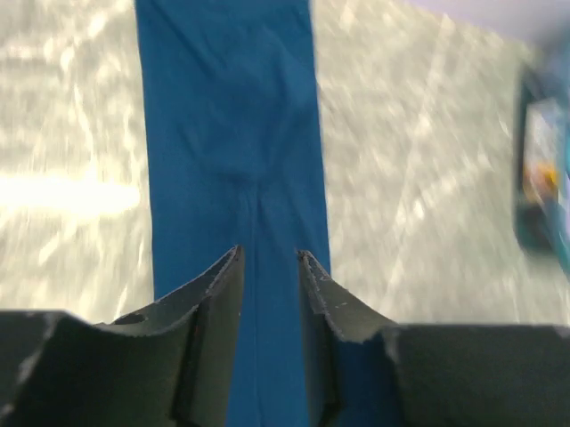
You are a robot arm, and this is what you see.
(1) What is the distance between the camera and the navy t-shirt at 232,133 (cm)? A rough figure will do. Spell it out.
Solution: thirty-five centimetres
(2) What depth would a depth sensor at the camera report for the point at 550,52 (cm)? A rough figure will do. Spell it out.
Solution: fifty-one centimetres
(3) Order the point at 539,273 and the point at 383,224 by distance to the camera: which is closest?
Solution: the point at 383,224
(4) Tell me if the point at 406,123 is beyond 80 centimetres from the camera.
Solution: no
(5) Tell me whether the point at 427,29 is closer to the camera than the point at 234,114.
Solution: no
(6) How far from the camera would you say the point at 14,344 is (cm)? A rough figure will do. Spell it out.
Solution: three centimetres
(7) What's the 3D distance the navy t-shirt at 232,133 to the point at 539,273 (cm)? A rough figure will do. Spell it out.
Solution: fifty-three centimetres
